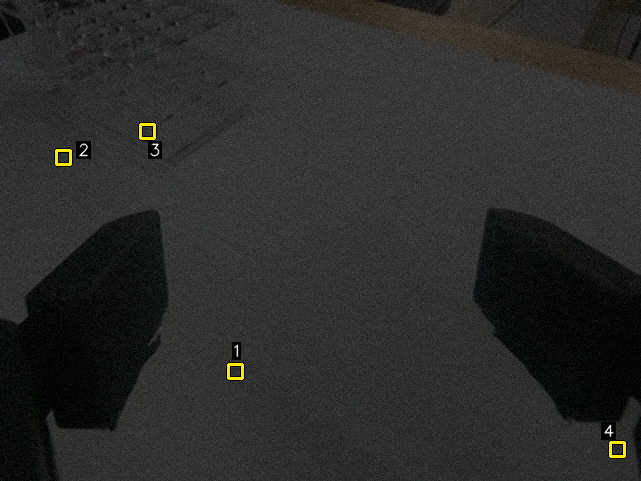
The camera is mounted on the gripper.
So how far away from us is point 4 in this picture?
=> It's about 0.165 m away.
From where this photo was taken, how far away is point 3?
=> The depth is 0.297 m.
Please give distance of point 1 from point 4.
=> Estimated: 0.146 m.
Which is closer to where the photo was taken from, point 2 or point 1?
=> Point 1 is closest.
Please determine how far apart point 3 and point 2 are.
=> I get 0.058 m.
